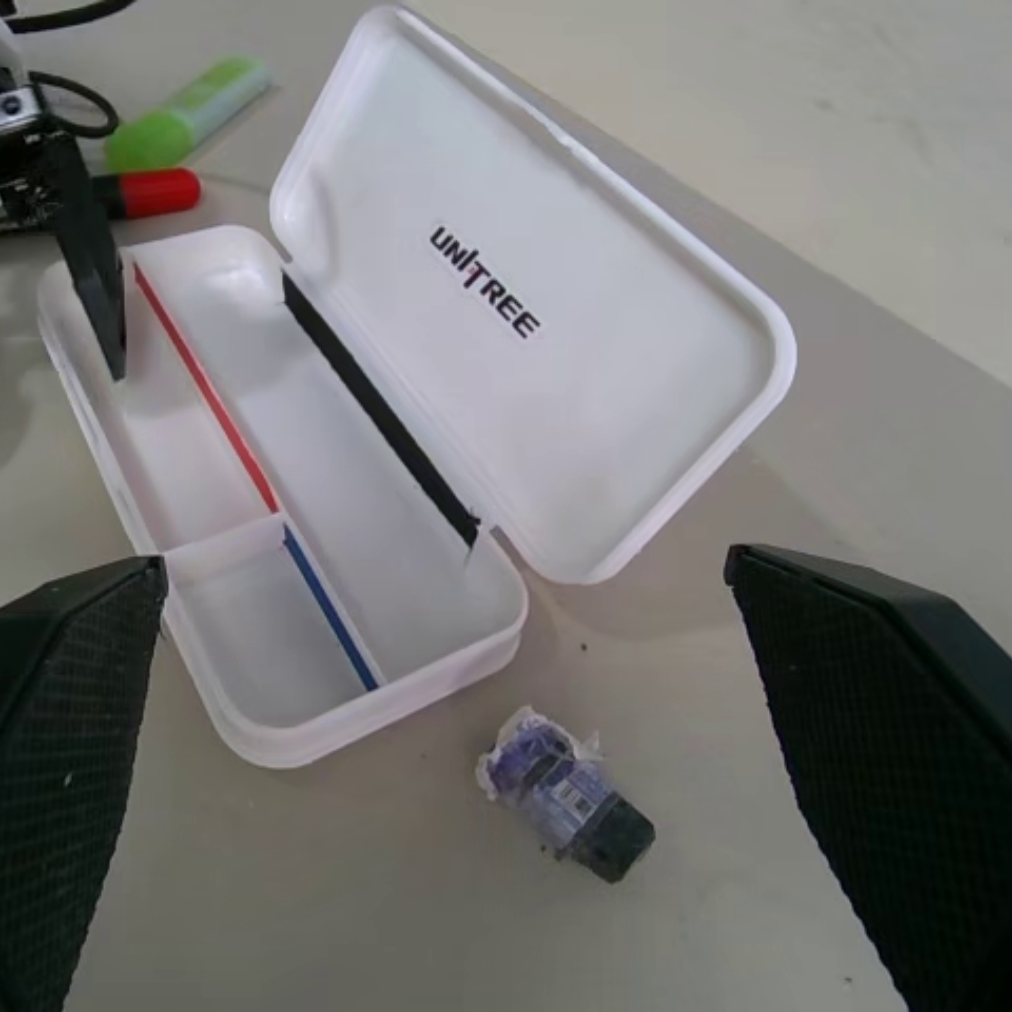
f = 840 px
object width the lid at column 572, row 357 = 3.6 in.
the lid at column 572, row 357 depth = 8.8 in.
